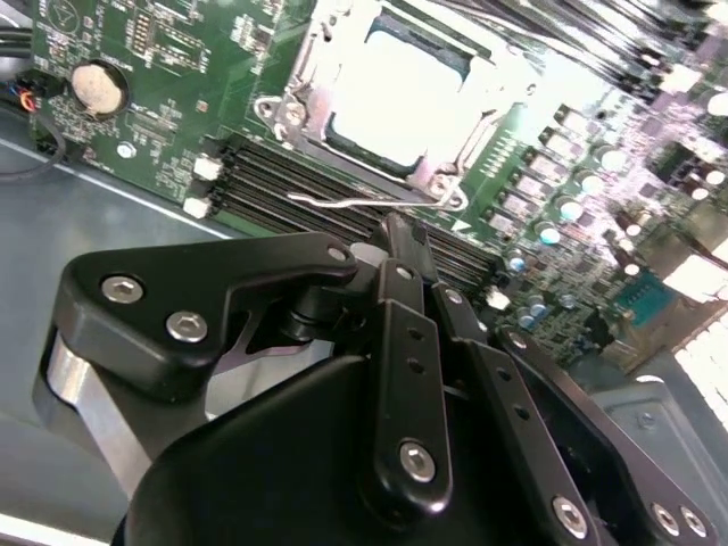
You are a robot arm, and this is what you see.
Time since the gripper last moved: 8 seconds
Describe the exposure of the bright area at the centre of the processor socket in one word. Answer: Overexposed
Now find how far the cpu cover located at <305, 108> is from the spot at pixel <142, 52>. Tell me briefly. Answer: They're about 0.070 metres apart.
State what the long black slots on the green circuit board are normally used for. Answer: They are normally used to hold memory modules.
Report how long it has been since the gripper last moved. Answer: 8 seconds
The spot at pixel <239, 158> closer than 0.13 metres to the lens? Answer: no
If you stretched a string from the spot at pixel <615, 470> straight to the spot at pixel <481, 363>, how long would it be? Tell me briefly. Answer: I get 0.032 metres.
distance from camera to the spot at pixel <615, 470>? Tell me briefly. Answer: 0.086 metres or so.
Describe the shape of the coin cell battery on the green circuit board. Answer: It is a flat, round disc.
